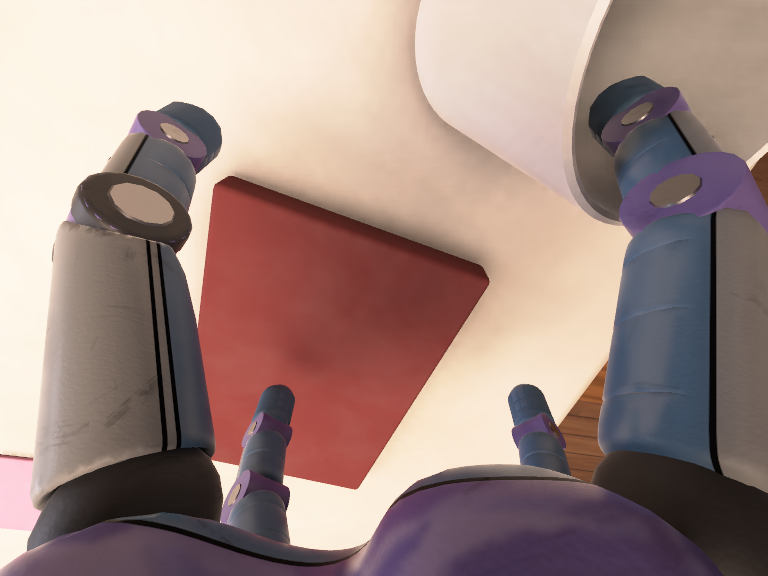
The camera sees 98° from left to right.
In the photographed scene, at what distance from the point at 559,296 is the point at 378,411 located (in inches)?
6.84

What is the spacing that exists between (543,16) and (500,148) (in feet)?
0.145

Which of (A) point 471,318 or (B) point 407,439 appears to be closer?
(A) point 471,318

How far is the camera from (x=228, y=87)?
184 mm

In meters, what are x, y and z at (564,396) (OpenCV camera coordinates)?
(0.168, 0.101, 0.314)

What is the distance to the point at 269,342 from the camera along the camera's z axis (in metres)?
0.249

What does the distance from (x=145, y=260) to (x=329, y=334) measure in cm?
18.3

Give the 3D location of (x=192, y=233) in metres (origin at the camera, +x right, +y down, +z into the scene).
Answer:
(-0.131, -0.037, 0.230)

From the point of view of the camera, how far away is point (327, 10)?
167 mm

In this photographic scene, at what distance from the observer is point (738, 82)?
11.2 centimetres

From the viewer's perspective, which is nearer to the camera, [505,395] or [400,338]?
[400,338]

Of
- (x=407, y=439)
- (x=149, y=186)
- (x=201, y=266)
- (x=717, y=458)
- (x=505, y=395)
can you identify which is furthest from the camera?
(x=407, y=439)

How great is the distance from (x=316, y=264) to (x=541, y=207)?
15.0 centimetres

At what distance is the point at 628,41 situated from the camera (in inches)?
5.62

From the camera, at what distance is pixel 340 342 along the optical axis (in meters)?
0.249

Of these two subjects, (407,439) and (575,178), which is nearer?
(575,178)

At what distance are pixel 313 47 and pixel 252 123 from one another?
0.053 metres

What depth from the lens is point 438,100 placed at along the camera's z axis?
15.0cm

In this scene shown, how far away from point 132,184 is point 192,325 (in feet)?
0.123

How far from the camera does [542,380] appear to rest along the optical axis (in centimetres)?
30.3

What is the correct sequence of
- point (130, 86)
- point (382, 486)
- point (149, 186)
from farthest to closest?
1. point (382, 486)
2. point (130, 86)
3. point (149, 186)

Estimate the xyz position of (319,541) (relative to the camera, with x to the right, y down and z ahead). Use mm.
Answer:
(-91, 359, 476)

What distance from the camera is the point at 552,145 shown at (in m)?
0.087
